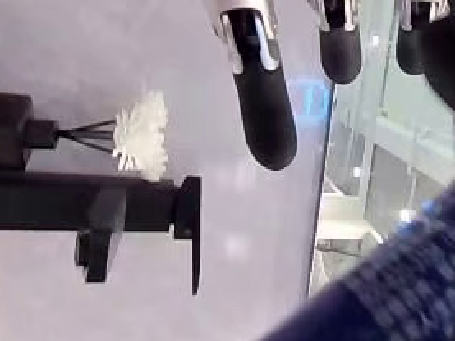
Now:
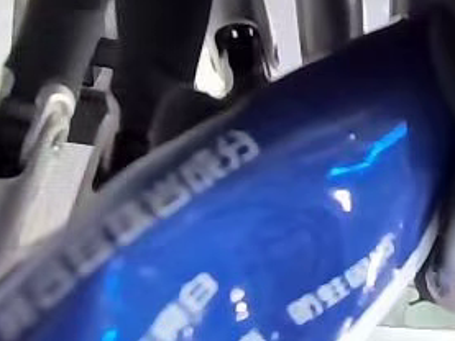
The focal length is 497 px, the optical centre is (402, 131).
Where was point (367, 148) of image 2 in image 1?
moved
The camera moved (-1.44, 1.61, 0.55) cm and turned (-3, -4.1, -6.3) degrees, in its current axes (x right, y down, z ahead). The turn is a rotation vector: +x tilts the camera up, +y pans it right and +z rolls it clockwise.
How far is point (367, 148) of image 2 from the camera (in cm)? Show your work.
Match in image 1: it moved, so can't triangulate
Depth: about 7.5 cm
